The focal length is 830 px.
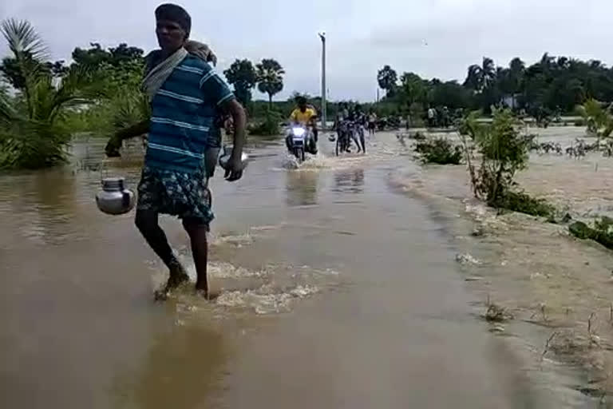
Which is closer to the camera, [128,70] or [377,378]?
[377,378]

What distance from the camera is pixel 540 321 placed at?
15.4ft

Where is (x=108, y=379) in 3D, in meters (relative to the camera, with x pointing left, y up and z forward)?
(0.90, -0.79, 3.78)

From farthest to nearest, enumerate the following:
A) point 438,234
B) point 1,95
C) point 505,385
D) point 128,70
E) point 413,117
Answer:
point 413,117
point 128,70
point 1,95
point 438,234
point 505,385

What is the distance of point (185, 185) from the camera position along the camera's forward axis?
15.9 feet

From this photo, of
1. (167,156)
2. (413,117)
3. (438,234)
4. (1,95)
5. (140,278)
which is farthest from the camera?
(413,117)

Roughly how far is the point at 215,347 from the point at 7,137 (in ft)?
30.4

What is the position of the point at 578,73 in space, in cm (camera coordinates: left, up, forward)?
(-2280, 1095, 7006)

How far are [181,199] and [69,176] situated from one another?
37.5 feet

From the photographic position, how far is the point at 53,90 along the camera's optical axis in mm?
18203

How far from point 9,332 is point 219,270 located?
187 cm

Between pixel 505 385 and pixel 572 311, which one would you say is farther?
pixel 572 311

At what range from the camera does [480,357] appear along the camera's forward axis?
4062mm

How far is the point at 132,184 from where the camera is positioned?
44.9 ft

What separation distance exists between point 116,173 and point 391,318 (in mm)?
12096

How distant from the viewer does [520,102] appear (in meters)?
68.7

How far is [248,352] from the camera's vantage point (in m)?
4.17

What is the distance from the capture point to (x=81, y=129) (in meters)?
21.4

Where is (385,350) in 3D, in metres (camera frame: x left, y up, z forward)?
(-0.39, -0.73, 4.17)

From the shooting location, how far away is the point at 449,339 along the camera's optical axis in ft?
14.3

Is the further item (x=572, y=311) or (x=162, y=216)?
(x=162, y=216)

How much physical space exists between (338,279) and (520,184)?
900cm

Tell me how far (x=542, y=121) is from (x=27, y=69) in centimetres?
4140
